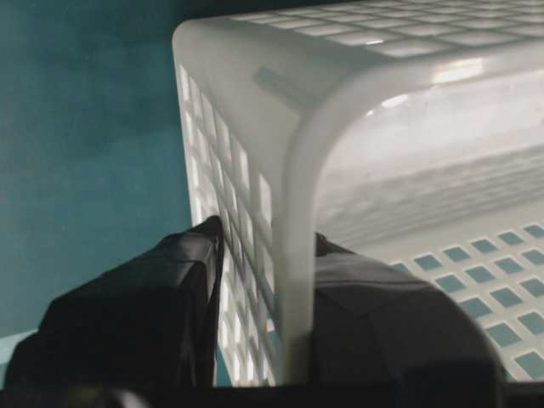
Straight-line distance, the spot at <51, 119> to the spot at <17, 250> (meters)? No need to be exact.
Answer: The distance is about 0.05 m.
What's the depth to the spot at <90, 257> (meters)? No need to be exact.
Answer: 0.21 m from the camera.
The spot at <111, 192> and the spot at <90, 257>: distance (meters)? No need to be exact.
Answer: The distance is about 0.03 m.
